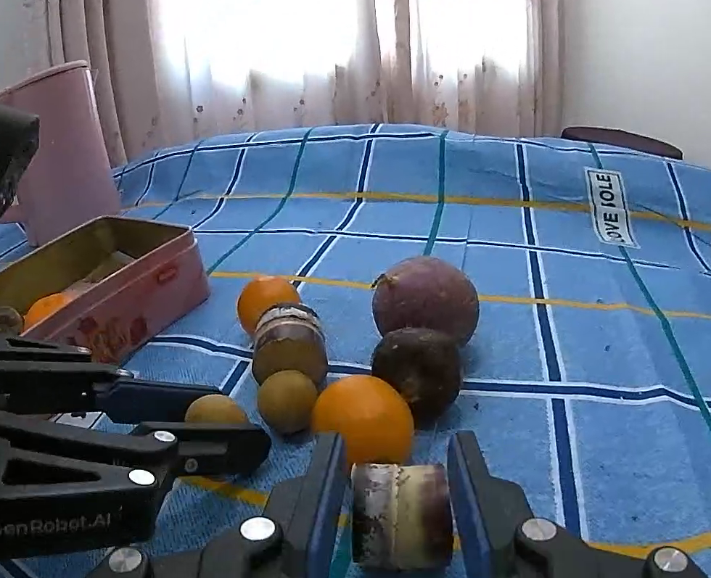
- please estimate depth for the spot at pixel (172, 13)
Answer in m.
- About 0.952 m.
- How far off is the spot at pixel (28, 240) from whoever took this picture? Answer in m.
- About 0.464 m.
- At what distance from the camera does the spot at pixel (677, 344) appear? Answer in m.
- About 0.195 m.
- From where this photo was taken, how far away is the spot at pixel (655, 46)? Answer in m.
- About 1.671 m.
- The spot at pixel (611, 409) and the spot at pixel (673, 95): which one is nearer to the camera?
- The spot at pixel (611, 409).
